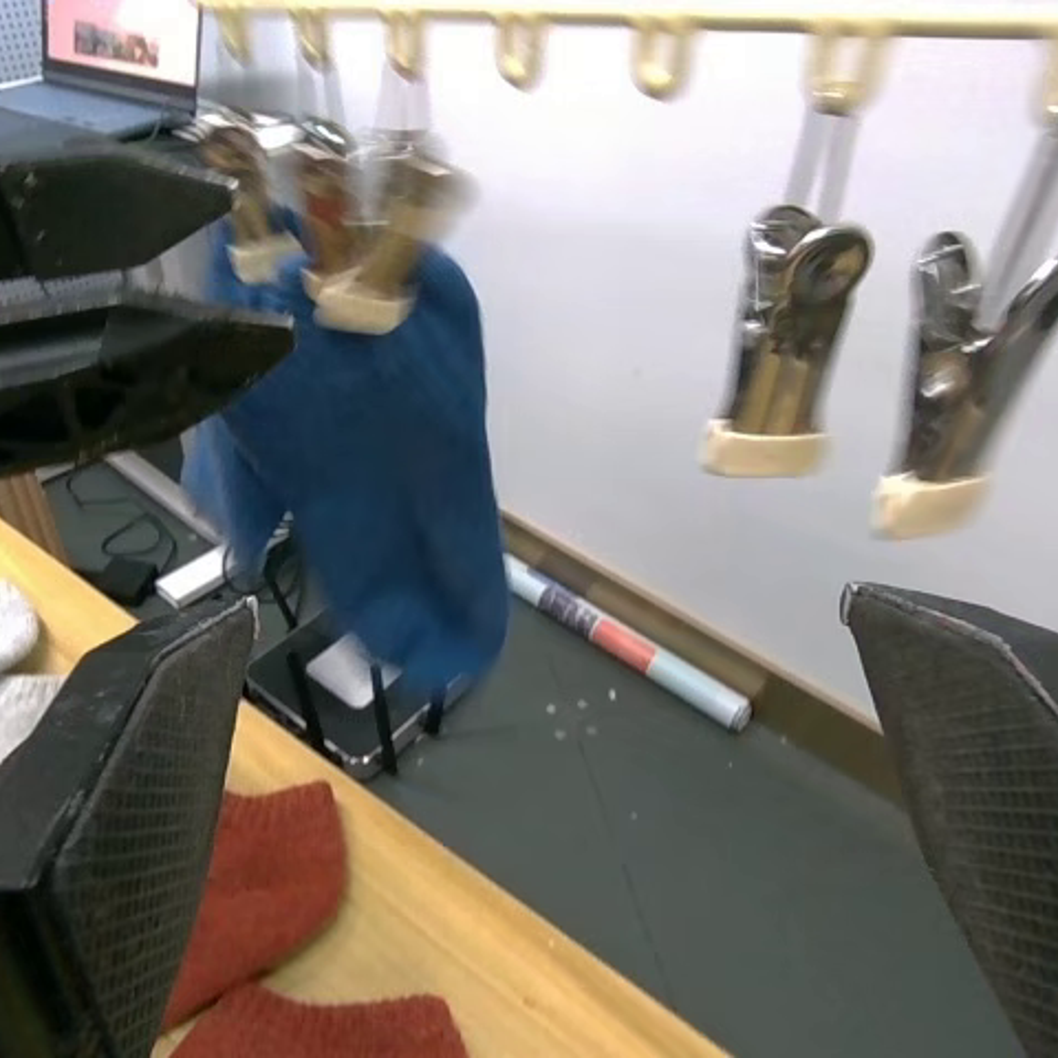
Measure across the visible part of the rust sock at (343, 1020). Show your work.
Real span ≈ 7.1 cm
Endpoints: (201, 1020), (450, 1020)
Span in the image = 450 − 201 = 249 px
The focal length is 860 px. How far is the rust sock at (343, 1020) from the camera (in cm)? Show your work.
Distance from the camera = focal length × real span / span in the image = 860 × 7.1 / 249 = 24.5 cm
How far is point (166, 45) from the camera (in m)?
1.079
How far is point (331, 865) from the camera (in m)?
0.276
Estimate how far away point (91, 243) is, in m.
0.191
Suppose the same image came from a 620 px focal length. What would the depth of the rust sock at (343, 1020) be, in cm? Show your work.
Distance from the camera = focal length × real span / span in the image = 620 × 7.1 / 249 = 17.7 cm
